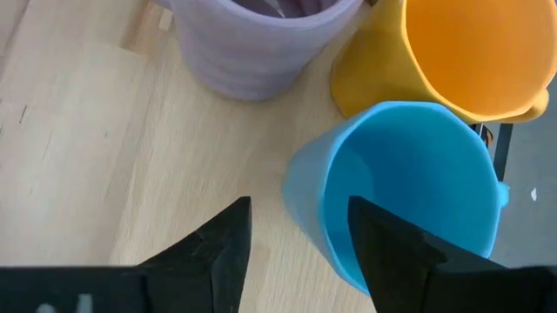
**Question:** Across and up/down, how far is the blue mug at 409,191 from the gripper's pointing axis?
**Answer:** right 6.8 centimetres, then down 2.1 centimetres

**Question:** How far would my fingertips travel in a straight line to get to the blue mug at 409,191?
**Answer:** 8.9 centimetres

